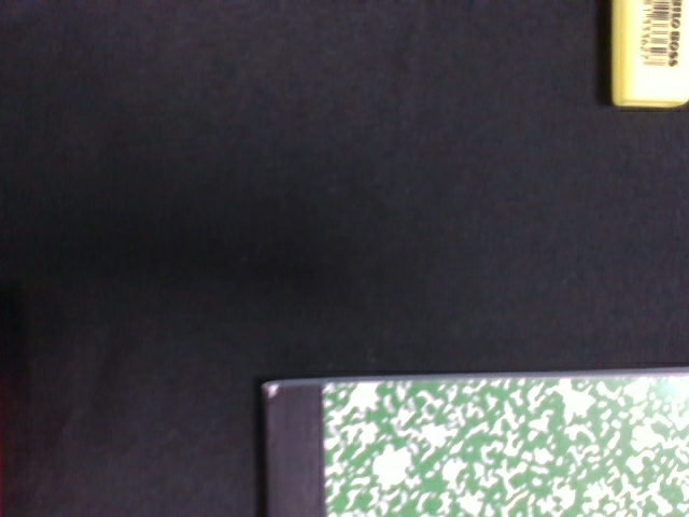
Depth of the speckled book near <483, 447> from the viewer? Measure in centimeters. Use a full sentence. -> The speckled book near <483, 447> is at a depth of 20.0 cm.
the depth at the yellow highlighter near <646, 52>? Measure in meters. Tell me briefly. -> The depth of the yellow highlighter near <646, 52> is 0.197 m.
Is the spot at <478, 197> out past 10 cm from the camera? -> yes
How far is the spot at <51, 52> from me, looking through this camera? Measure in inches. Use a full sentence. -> From the viewpoint of this photo, the spot at <51, 52> is 8.3 in away.
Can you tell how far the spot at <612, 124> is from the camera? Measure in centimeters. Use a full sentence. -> Seen from the camera, the spot at <612, 124> lies at a depth of 20.9 cm.
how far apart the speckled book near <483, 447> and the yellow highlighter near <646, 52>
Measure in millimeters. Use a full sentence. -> The straight-line distance between the speckled book near <483, 447> and the yellow highlighter near <646, 52> is 128 mm.
